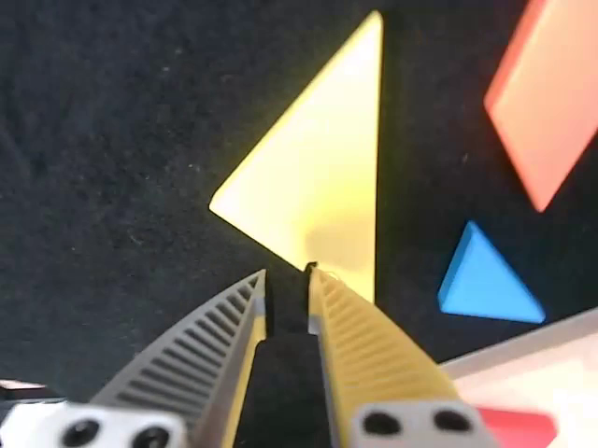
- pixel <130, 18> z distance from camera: 10.2 cm
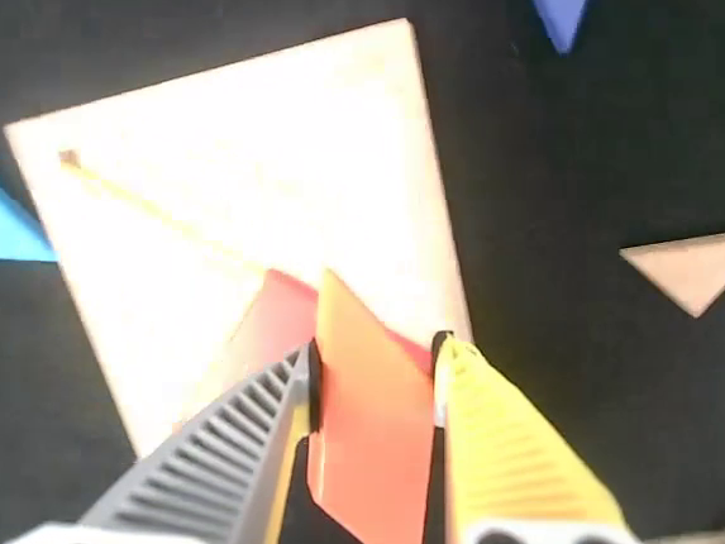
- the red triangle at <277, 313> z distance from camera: 18.3 cm
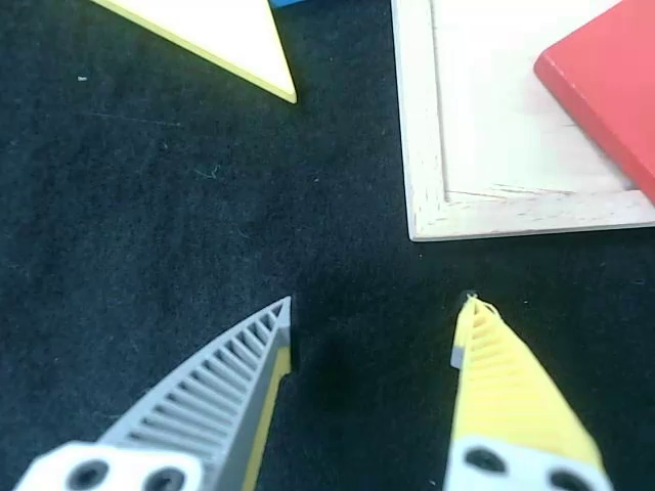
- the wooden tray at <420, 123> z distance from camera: 13.9 cm
